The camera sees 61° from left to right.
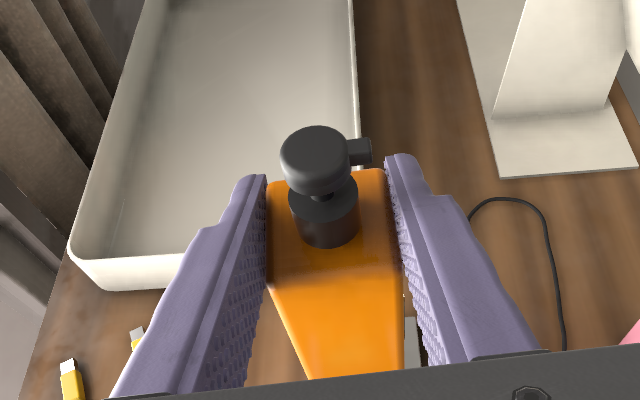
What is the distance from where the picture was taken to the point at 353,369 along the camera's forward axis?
23.1 centimetres

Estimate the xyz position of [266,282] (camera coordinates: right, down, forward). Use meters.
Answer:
(-0.017, 0.026, 0.172)

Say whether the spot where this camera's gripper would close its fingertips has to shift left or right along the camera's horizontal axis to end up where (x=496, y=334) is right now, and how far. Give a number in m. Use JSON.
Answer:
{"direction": "right", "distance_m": 0.028}

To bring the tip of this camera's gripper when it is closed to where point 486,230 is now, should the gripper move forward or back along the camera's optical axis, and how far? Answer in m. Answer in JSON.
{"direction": "forward", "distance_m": 0.300}

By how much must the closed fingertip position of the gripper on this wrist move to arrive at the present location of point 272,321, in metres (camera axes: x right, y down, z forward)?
(-0.046, 0.111, 0.275)

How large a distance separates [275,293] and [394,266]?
0.126 ft

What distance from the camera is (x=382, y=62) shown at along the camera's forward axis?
66.6 cm

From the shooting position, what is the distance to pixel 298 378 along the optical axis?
450 millimetres

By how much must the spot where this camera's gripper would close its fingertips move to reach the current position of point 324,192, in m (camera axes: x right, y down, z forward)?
(-0.002, 0.000, -0.057)

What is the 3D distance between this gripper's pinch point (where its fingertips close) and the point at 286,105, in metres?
0.446

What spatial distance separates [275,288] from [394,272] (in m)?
0.037

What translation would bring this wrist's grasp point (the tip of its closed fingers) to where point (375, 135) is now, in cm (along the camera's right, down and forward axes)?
(5.8, -6.9, 38.9)

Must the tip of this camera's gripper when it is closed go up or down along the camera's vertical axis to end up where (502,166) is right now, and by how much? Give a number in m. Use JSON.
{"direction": "up", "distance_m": 0.031}

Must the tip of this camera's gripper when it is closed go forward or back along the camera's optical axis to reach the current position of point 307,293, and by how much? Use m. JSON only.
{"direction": "back", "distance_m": 0.036}

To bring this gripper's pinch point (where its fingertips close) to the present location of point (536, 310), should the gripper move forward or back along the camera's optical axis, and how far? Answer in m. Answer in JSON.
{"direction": "forward", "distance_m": 0.248}

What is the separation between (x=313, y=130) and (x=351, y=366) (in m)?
0.117

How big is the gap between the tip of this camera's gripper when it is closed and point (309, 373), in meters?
0.081

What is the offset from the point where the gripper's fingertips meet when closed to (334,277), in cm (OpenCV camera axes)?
(0.1, 2.6, -4.0)

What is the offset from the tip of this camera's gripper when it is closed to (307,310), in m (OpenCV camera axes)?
(-0.008, 0.040, -0.026)

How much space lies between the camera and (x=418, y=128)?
0.595 metres
